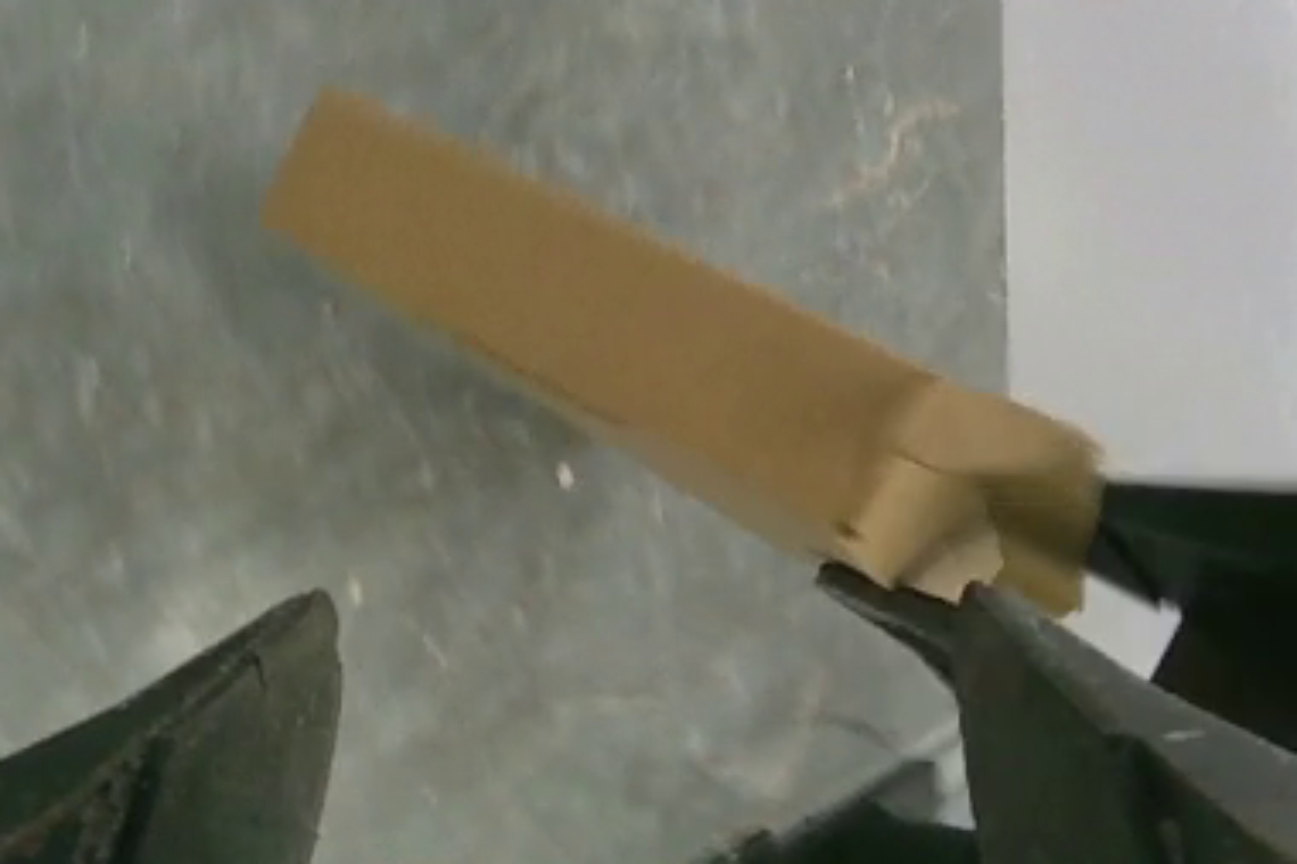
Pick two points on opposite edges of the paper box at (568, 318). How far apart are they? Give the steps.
Physical size ~ 18.1 cm
Endpoints: (277, 182), (1080, 559)
Size in pixels = sqrt((1080 - 277)**2 + (559 - 182)**2) = 887 px
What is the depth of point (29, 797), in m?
0.09
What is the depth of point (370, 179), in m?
0.26
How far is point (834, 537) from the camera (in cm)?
22.3
